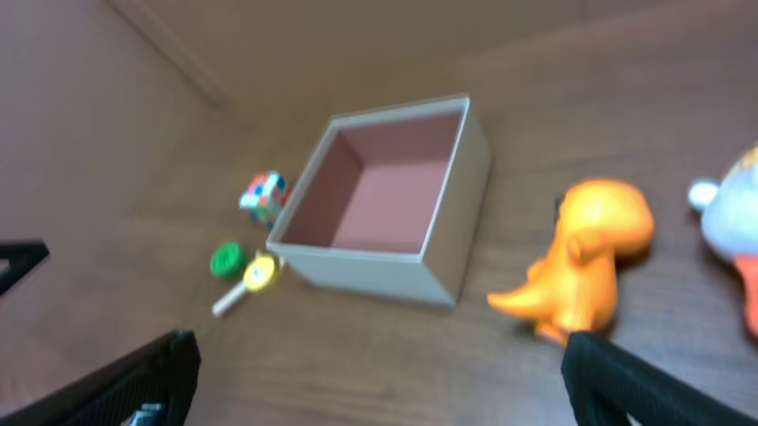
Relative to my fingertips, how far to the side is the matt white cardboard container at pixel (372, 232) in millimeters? 6 mm left
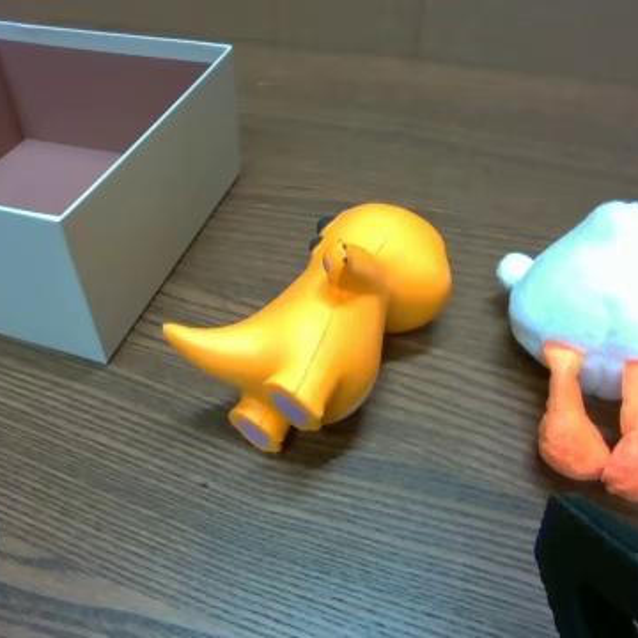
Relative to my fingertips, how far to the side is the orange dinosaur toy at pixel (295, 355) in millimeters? 14 mm right
